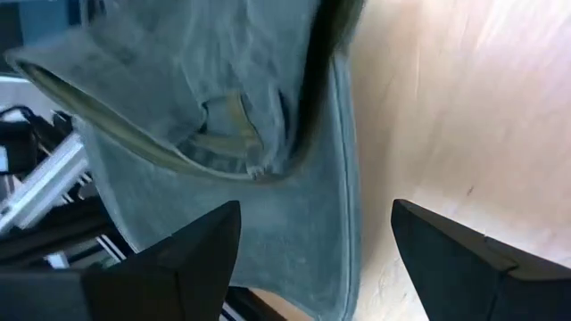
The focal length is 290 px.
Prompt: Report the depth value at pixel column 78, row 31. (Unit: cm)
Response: It's about 17.2 centimeters away.

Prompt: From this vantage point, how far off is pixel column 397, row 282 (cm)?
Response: It's roughly 14.2 centimeters from the lens.

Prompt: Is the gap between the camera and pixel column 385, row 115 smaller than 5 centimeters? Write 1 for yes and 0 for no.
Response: 0

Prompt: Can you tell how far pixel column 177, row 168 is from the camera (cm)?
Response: 17.2 centimeters.

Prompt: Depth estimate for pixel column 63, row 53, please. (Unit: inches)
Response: 6.2 inches, roughly.

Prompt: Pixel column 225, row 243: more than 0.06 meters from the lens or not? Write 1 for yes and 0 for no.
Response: 1

